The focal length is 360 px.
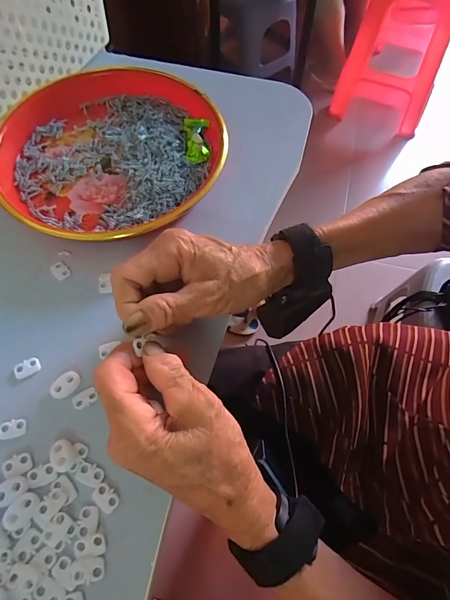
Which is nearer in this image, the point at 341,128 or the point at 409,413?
the point at 409,413

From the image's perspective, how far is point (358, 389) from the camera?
1.243 ft

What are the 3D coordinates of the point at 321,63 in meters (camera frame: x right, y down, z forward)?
(0.406, -0.994, 1.560)

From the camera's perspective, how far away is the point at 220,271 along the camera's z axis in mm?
244

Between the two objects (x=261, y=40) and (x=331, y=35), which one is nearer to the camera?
(x=331, y=35)

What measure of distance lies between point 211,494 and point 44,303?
20.7cm

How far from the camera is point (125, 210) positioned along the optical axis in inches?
13.29

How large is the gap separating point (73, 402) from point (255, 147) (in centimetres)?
44.2

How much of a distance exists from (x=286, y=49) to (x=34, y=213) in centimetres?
173.8

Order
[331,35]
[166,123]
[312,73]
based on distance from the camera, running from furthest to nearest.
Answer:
[312,73] → [331,35] → [166,123]

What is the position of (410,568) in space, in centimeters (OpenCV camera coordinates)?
(14.8, 21.3, 28.0)

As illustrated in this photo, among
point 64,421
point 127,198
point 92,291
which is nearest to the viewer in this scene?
point 64,421

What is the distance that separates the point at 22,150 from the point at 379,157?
57.60 inches

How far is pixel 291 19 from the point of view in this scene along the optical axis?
4.881ft

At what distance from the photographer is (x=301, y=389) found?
15.83 inches

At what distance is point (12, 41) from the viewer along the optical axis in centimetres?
46.8

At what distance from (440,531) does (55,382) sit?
28.8cm

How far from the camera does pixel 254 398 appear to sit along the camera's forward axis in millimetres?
405

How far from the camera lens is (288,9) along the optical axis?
1.453 metres

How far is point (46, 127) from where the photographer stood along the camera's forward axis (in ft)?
1.277

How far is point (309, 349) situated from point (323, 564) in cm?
23.5

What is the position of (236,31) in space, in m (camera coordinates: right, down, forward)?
(0.052, -1.143, 1.590)

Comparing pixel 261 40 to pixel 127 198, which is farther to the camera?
pixel 261 40
